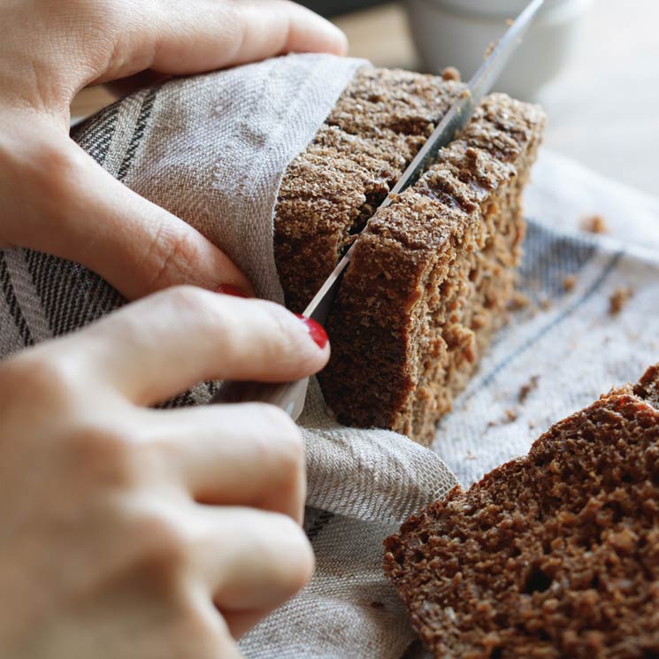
What's the whole grain bread @ <408, 242>'s width?
a: 8.0 centimetres b: 3.8 centimetres
a
Estimate the camera's range to the whole grain bread @ <408, 242>.
a: 7.8 centimetres b: 16.9 centimetres c: 79.2 centimetres d: 36.6 centimetres
d
